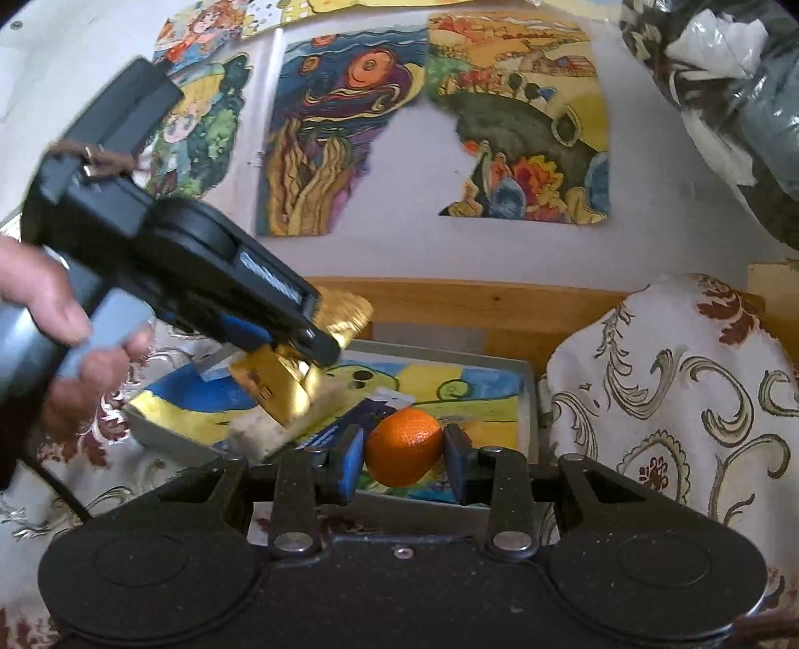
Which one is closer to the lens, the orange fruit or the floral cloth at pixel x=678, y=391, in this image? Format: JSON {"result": "orange fruit"}
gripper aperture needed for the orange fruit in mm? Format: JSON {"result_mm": 32}
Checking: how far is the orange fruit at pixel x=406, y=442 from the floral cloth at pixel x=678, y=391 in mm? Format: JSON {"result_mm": 188}
